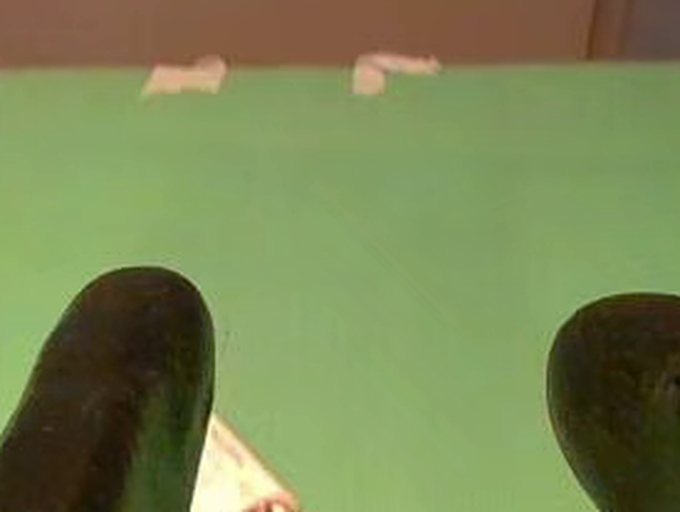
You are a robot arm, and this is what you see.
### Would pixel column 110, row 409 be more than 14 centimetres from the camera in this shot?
no

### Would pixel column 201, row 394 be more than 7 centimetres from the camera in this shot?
yes

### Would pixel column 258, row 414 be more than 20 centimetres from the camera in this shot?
yes

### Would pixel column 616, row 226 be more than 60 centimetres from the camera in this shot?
no

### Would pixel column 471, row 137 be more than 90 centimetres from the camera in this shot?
no

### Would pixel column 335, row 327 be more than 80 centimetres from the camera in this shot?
no

